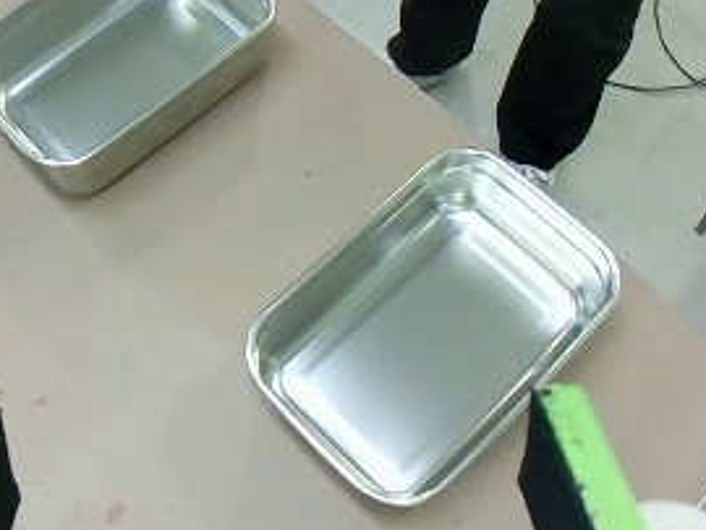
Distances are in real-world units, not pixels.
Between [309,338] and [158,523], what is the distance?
0.13m

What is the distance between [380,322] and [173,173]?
6.22 inches

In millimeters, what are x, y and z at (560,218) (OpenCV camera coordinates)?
(113, -24, 504)

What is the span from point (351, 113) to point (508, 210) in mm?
129

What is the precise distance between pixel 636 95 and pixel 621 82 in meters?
0.04

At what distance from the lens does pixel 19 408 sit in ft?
1.67

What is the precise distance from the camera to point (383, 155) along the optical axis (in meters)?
0.58

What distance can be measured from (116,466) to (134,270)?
118 millimetres

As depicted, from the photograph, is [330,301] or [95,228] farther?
[95,228]

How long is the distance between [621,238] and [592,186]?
0.348 feet

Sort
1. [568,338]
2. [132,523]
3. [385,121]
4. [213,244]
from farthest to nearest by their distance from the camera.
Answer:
[385,121] → [213,244] → [568,338] → [132,523]

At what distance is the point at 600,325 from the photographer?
1.773 feet

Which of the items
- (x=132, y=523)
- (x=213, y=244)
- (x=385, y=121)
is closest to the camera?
(x=132, y=523)

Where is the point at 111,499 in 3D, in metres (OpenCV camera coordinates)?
(-0.128, 0.130, 0.490)

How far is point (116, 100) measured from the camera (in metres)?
0.59

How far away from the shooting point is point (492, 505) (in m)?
0.50

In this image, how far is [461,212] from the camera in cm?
54.6

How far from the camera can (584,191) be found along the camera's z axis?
1594 mm

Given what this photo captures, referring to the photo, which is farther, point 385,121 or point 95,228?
point 385,121

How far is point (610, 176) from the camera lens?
160.8 centimetres

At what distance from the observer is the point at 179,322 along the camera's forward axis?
1.749 feet

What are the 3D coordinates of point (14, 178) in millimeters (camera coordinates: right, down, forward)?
(-212, -52, 565)
